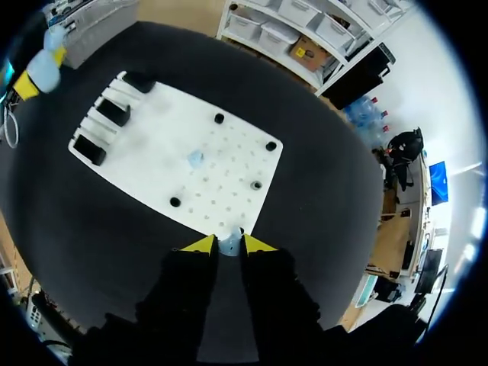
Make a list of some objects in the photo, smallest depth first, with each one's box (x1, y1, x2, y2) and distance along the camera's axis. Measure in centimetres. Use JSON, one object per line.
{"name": "white pegboard", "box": [69, 72, 283, 239], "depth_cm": 18.8}
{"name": "cardboard box", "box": [290, 36, 330, 72], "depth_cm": 104.1}
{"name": "white shelf", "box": [222, 29, 323, 89], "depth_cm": 120.6}

